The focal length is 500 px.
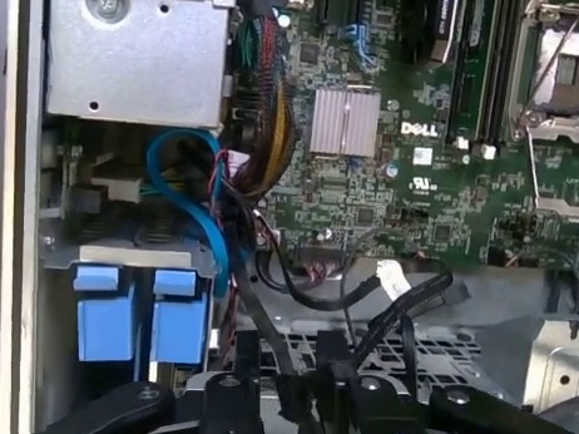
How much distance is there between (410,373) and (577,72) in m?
0.236

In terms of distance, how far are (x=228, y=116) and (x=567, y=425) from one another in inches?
10.94

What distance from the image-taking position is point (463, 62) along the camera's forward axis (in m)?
0.330

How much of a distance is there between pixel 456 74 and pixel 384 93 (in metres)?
0.050

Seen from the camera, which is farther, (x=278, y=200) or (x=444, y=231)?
(x=444, y=231)

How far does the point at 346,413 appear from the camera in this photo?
4.40 inches

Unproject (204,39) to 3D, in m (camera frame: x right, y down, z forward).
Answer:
(-0.030, -0.064, 0.173)

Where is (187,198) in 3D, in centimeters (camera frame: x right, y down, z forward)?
(-5.3, -0.9, 25.3)

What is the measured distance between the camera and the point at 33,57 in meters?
0.161

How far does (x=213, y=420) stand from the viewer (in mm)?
95

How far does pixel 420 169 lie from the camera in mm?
349

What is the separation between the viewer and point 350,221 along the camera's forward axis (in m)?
0.348

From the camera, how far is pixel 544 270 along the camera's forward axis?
15.36 inches

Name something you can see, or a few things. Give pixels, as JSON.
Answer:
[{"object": "blue cable", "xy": [211, 230]}, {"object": "black disk wire", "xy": [276, 341]}]

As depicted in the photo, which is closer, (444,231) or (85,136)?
(85,136)

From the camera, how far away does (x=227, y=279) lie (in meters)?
0.252

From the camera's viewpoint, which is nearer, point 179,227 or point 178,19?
point 178,19

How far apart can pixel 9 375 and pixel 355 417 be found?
34.1cm
